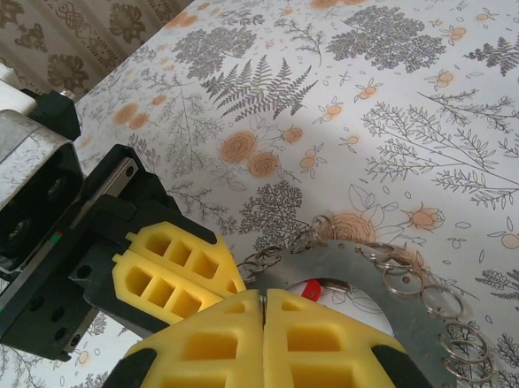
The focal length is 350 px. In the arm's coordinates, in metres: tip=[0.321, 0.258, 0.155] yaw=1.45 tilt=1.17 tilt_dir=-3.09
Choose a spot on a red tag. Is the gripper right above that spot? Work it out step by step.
Red tag: at (312, 291)
Going straight down, the gripper lands at: (357, 383)
Error right in the picture: about -0.018 m
Error up in the picture: about 0.053 m
Picture right, in the arm's axes = (cos(yaw), sin(yaw)) = (cos(1.45), sin(1.45)) = (0.121, 0.993)
Picture up, in the arm's axes = (-sin(yaw), cos(yaw)) = (-0.993, 0.121)
Move = error right * picture right + error up * picture up = -0.018 * (0.121, 0.993) + 0.053 * (-0.993, 0.121) = (-0.055, -0.011) m
Goal = tip + move = (0.321, 0.258) + (-0.055, -0.011) = (0.266, 0.247) m
Distance to move = sqrt((-0.055)^2 + (-0.011)^2) = 0.056 m
Lined up (within 0.02 m)? 0.056 >= 0.02, so no
